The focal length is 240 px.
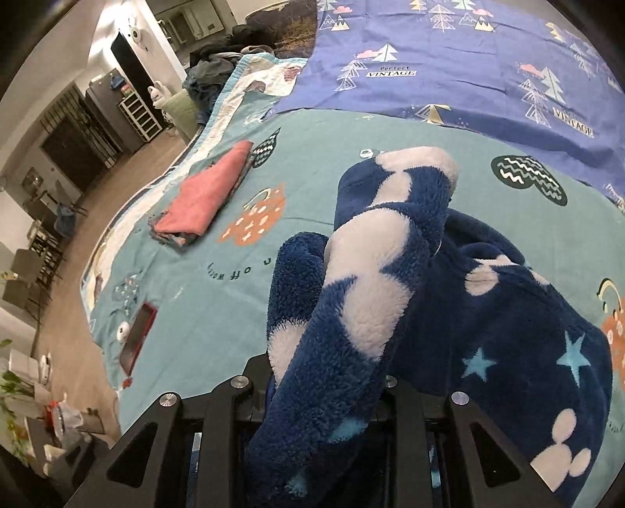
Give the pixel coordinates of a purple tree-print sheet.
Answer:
(469, 67)

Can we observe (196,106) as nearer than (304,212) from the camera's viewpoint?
No

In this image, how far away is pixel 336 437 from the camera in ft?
0.198

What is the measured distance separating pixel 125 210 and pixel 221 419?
3.190 feet

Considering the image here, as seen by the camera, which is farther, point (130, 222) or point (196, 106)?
point (196, 106)

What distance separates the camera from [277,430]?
6.1 centimetres

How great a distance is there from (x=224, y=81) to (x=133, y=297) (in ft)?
3.065

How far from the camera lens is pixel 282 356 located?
84 millimetres

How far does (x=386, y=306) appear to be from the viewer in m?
0.069

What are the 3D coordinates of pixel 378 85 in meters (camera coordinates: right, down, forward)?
(0.190, -0.557, 0.529)

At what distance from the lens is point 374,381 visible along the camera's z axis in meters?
0.067

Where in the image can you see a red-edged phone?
(137,338)

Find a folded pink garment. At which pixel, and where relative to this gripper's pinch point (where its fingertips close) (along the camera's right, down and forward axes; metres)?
(207,195), offset (-0.226, -0.204, 0.328)

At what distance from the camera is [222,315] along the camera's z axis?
27.1 centimetres

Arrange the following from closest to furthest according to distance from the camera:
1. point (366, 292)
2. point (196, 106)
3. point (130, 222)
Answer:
1. point (366, 292)
2. point (130, 222)
3. point (196, 106)

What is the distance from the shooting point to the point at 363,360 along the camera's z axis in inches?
2.61

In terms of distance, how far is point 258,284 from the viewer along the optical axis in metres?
0.253

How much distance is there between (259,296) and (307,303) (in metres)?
0.164

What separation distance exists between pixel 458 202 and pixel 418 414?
26.2cm

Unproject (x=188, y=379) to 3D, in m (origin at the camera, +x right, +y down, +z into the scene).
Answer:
(-0.155, 0.129, 0.249)
